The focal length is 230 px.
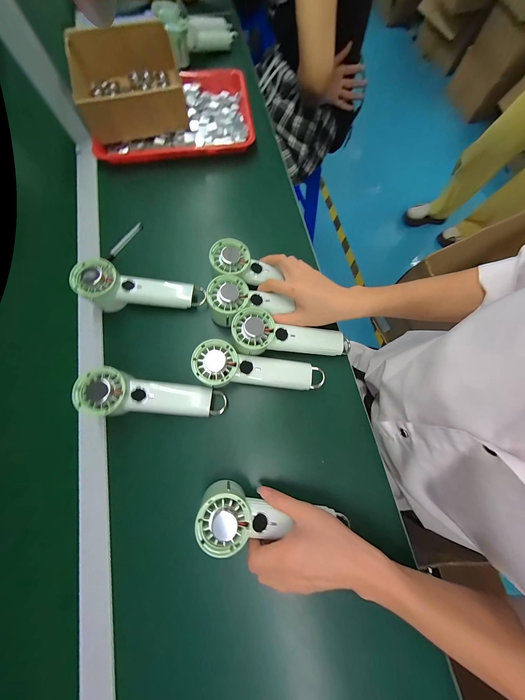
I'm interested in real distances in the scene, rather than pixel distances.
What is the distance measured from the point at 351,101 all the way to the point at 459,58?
165.0 cm

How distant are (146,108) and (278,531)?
0.742m

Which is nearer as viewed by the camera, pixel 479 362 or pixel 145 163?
pixel 479 362

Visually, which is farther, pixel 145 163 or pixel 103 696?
pixel 145 163

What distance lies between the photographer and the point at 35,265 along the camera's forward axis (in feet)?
2.377

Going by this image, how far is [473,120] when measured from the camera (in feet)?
4.490

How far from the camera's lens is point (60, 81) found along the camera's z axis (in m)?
0.438

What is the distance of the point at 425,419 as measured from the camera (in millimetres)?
247

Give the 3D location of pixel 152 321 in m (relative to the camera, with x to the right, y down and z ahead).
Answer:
(-0.202, -0.052, 0.424)

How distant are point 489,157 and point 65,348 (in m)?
1.604

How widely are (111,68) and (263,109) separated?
33.3 centimetres

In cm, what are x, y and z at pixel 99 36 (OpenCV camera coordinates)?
(-31.7, -61.1, 45.0)

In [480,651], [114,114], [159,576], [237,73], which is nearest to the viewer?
[480,651]

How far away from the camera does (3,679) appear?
22.74 inches

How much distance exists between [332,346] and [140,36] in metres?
0.721

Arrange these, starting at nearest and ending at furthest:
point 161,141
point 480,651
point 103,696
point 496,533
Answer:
point 496,533 → point 480,651 → point 103,696 → point 161,141

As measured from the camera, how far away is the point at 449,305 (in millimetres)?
327

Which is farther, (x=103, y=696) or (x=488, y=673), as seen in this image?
(x=103, y=696)

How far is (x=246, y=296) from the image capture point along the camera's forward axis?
360 millimetres

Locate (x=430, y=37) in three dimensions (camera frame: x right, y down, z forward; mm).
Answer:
(999, -1866, 1376)

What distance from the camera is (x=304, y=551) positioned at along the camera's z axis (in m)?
0.256

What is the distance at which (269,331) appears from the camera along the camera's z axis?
345mm

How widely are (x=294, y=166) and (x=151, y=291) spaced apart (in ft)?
2.179
